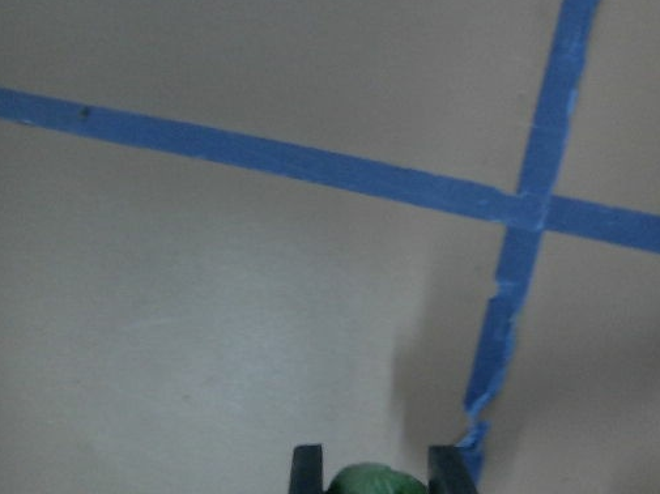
Seen from the camera, the surface at column 597, row 50 lies at a depth of 15.9 centimeters.
Between the surface at column 597, row 50 and the surface at column 160, row 239, the distance is 13.7 centimeters.
In this image, the surface at column 106, row 322 is behind the surface at column 577, row 420 by roughly 2.9 centimeters.
The estimated depth of the surface at column 160, row 239 from the camera is 19.2 centimeters.
From the viewpoint of this photo, the surface at column 520, row 132 is 16.5 centimeters away.
Measured from the camera, the farther of the surface at column 655, row 405 and the surface at column 94, row 397 is the surface at column 94, row 397.
